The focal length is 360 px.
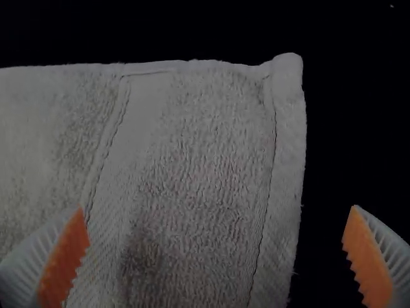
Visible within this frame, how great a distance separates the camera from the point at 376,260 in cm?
9.3

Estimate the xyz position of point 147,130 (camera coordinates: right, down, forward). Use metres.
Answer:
(-0.025, -0.010, 0.155)

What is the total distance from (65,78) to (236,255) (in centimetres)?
13.0

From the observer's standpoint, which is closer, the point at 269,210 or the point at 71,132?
the point at 269,210

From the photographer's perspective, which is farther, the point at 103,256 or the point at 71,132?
the point at 71,132

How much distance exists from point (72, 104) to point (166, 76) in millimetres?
50

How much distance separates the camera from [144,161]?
0.148m

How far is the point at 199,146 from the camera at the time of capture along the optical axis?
0.480 ft

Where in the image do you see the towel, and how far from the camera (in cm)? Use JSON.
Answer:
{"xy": [199, 154], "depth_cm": 14.5}

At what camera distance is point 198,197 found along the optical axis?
0.137 m

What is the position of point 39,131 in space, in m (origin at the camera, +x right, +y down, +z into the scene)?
(-0.085, -0.012, 0.165)

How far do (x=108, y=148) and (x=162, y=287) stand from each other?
0.216ft

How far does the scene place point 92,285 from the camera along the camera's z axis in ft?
0.418

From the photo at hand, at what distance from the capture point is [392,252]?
0.093 metres

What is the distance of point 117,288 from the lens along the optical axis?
126 millimetres

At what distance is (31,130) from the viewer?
0.548 feet

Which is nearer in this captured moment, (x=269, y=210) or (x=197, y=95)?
(x=269, y=210)

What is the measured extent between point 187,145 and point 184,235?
38 mm
